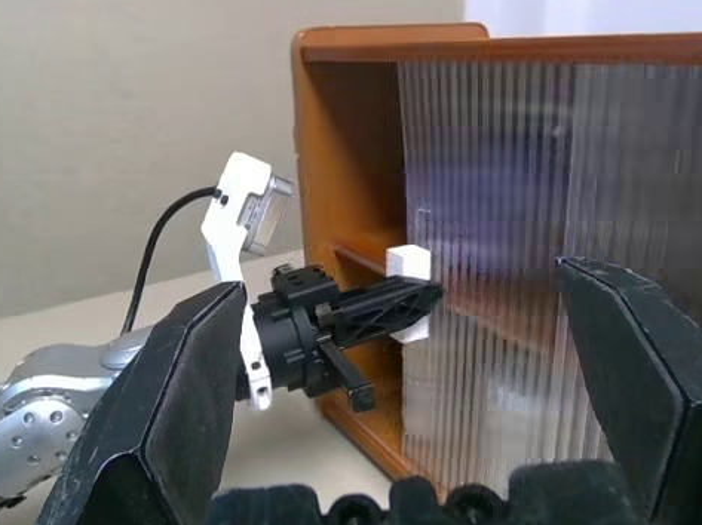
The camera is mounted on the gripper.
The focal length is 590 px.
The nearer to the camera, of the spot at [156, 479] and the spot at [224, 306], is the spot at [156, 479].
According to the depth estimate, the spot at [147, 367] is 0.079 metres from the camera.
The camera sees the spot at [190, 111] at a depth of 0.792 metres.
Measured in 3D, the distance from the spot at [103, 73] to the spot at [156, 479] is 0.764 metres.
